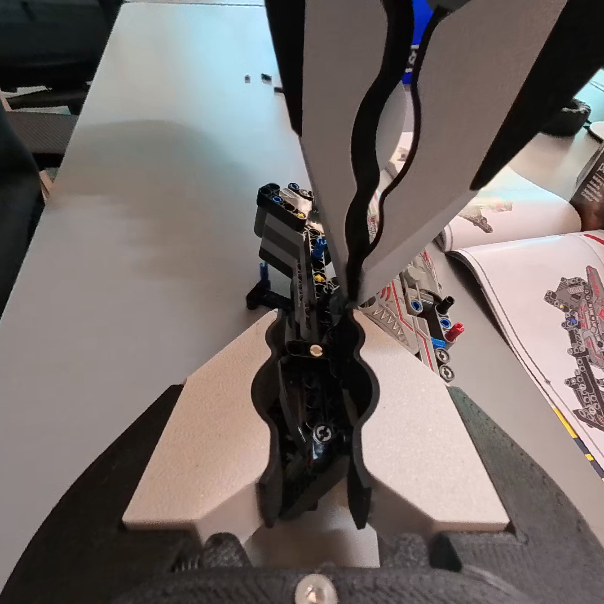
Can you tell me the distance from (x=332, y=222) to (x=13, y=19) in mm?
1654

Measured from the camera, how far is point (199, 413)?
0.083 meters

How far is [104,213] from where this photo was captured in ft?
0.996

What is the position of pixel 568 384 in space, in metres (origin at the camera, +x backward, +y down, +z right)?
(-0.205, 0.050, 0.159)

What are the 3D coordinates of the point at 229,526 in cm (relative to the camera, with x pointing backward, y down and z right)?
(-6.4, 4.3, -1.4)

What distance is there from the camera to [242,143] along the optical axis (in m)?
0.394

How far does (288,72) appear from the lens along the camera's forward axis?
0.116 metres

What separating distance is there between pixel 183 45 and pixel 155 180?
368 millimetres

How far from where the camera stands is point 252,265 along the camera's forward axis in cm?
26.9

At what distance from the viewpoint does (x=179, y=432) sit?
7.7 cm

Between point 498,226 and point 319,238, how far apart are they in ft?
0.598

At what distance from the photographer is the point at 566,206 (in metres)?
0.308

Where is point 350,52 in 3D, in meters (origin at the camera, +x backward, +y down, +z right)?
(-0.106, -0.065, 0.013)

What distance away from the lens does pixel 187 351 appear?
215 millimetres

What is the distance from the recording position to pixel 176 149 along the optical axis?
37.9 cm
